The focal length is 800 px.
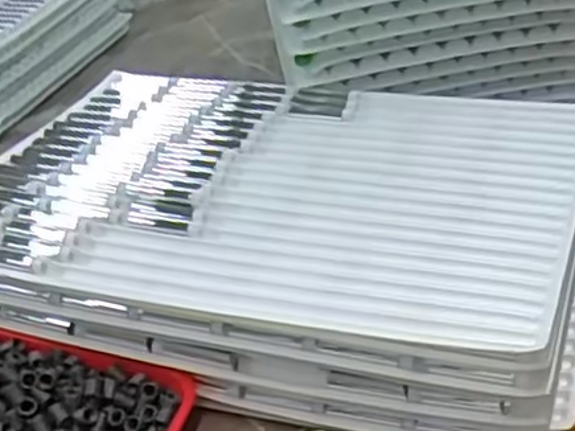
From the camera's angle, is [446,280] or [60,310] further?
[60,310]

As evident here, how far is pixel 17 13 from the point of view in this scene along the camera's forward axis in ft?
3.551

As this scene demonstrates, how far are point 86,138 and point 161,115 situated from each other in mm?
72

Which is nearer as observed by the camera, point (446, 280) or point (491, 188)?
point (446, 280)

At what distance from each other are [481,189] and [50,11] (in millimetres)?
737

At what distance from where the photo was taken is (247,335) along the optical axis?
0.528 metres

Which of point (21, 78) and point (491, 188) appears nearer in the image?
point (491, 188)

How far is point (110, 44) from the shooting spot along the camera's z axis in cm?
120.5

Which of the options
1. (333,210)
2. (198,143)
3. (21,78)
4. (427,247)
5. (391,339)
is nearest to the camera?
(391,339)

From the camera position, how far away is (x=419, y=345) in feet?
1.549

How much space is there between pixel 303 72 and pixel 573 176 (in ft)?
0.984

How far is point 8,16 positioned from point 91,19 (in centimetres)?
13.5

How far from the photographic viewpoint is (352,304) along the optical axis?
19.84 inches

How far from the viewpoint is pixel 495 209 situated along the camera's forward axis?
579mm

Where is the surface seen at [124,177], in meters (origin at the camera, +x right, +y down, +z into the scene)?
(-0.130, -0.030, 0.673)

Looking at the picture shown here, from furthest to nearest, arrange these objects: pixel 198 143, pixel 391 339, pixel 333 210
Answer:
pixel 198 143
pixel 333 210
pixel 391 339

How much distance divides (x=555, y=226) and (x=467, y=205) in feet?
0.226

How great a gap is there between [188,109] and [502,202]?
32.3 cm

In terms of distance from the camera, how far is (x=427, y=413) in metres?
0.503

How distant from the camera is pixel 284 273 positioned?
1.790ft

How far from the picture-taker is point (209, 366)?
558mm

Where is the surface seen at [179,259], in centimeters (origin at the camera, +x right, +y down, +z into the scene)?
(-7.5, 3.2, 57.7)

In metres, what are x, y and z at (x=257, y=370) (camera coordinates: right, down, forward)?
(-0.020, 0.106, 0.547)
